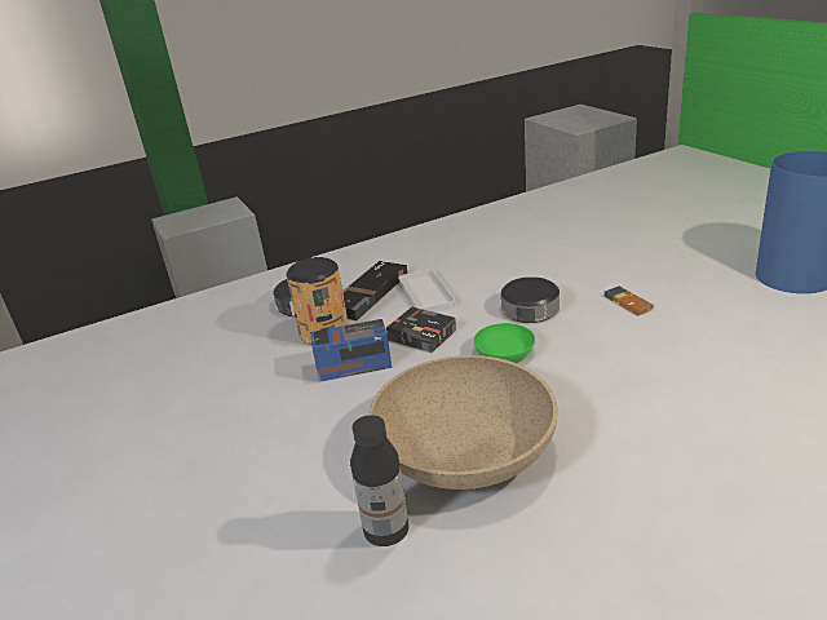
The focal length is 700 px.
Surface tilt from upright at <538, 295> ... 88 degrees
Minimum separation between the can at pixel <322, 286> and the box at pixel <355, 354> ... 46 mm
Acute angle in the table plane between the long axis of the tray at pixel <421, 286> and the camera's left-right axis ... 74 degrees
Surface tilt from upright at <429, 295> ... 90 degrees
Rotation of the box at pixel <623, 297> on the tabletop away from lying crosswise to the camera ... 63 degrees
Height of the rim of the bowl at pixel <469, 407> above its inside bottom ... 53 mm
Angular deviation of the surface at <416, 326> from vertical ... 90 degrees
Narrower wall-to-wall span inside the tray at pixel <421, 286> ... 57 mm
